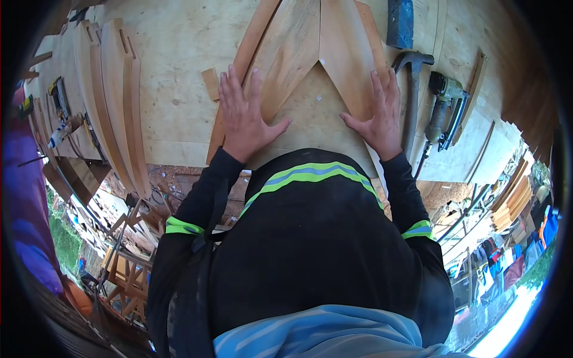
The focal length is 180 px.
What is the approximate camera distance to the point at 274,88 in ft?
1.095

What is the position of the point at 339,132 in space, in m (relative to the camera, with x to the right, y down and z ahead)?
(0.136, -0.096, 0.432)

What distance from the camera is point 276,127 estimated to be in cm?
35.6

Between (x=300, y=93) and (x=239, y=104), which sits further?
(x=300, y=93)

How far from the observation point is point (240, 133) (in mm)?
332

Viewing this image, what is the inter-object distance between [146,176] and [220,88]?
18.07 inches

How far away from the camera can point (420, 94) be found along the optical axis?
1.097ft

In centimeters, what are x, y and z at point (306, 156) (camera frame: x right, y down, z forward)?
(4.5, -3.1, 36.1)

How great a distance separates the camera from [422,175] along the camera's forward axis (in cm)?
49.0

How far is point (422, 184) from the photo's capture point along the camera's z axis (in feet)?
5.677

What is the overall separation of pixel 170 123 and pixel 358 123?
466 mm

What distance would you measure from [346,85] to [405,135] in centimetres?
22.3

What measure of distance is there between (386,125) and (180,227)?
0.445m

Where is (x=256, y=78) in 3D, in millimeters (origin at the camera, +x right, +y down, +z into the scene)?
(-48, -162, 287)

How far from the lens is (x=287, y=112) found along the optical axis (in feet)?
1.334

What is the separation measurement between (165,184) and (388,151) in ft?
6.769

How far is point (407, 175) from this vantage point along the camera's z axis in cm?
32.0

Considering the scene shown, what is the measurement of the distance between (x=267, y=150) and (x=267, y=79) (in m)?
0.203

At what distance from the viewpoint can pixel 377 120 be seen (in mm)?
307
